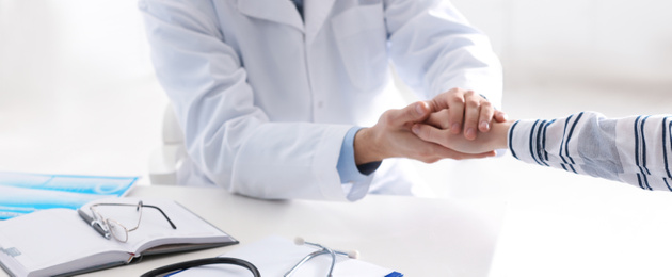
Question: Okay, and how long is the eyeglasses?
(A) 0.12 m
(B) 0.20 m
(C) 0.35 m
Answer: (A) 0.12 m

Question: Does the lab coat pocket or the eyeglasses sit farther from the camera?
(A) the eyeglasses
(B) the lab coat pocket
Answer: (B) the lab coat pocket

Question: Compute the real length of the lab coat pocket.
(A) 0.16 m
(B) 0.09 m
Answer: (A) 0.16 m

